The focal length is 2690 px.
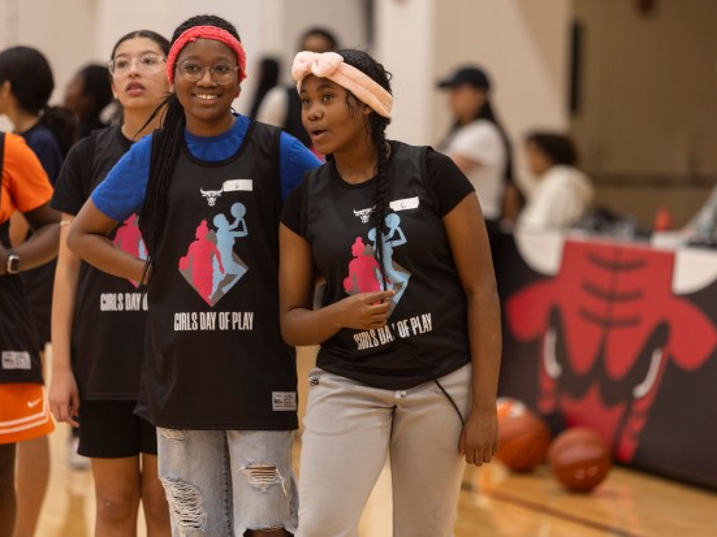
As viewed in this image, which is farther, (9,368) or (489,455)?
(9,368)

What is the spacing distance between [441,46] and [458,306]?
49.6 feet

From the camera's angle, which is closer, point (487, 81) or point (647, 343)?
point (647, 343)

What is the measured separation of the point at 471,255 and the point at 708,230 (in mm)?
8432

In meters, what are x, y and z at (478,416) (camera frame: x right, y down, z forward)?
(0.31, 0.38, 6.91)

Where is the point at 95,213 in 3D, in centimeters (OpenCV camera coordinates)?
(-72, -15, 739)

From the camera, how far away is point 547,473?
14.1 metres

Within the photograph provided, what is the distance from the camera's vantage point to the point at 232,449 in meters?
7.18

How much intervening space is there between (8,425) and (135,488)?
582mm

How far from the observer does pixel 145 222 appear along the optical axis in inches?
288

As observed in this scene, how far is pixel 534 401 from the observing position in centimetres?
1541

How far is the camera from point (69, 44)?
24.9m

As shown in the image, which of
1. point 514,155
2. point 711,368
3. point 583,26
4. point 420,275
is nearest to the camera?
point 420,275

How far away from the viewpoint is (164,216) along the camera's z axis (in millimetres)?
7221

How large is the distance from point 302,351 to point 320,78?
26.2ft

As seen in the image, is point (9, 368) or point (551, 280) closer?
point (9, 368)

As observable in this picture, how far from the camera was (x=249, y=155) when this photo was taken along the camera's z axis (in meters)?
7.21

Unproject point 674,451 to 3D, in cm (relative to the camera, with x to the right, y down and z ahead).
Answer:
(161, 93, 1366)

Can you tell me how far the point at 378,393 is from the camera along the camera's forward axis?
22.7 ft

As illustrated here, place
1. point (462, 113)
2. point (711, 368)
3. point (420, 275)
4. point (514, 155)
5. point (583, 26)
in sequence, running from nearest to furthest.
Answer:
point (420, 275) → point (711, 368) → point (462, 113) → point (514, 155) → point (583, 26)

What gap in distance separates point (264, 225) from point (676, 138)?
24.6m

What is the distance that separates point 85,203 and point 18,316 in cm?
123

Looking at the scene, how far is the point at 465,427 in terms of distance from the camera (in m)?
6.94
